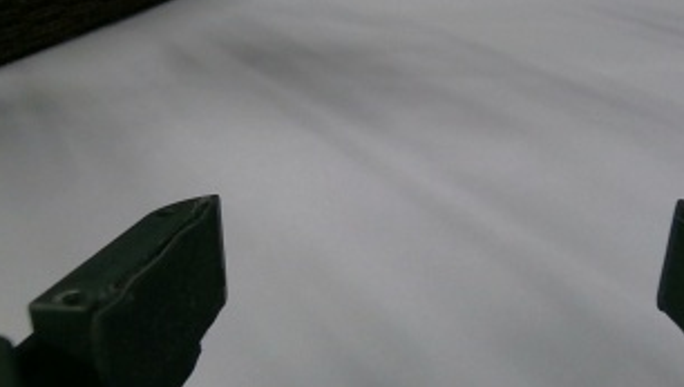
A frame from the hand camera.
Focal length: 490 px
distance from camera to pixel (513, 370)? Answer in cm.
16.5 cm
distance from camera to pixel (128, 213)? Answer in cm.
25.6 cm
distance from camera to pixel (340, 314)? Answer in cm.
19.3 cm
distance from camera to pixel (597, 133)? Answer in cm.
23.6 cm
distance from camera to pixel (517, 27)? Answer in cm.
31.8 cm
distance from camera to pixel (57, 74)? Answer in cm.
37.1 cm
